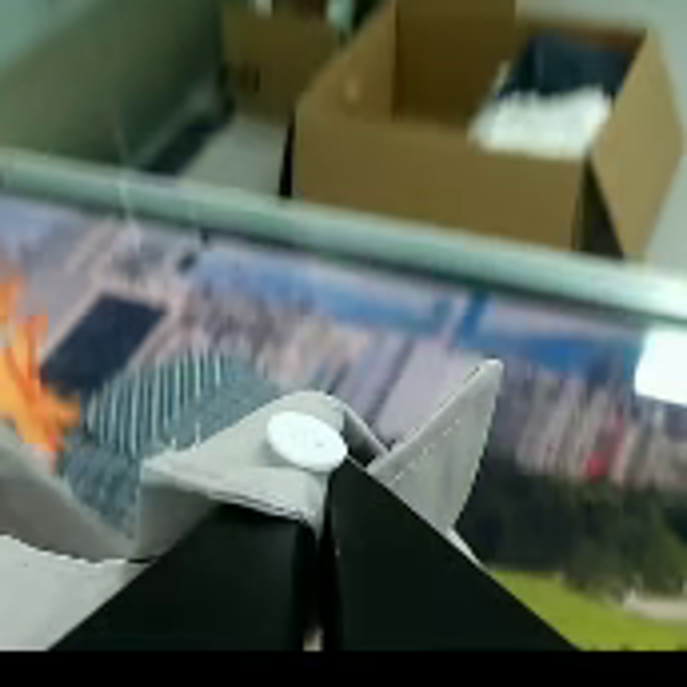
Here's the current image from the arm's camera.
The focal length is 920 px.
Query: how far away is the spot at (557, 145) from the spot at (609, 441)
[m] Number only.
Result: 1.374
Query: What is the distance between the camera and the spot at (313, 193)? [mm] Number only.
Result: 2445
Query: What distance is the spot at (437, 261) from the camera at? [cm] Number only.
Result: 112.5
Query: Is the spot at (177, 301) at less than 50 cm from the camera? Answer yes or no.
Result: no
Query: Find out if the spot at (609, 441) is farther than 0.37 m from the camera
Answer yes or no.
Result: yes
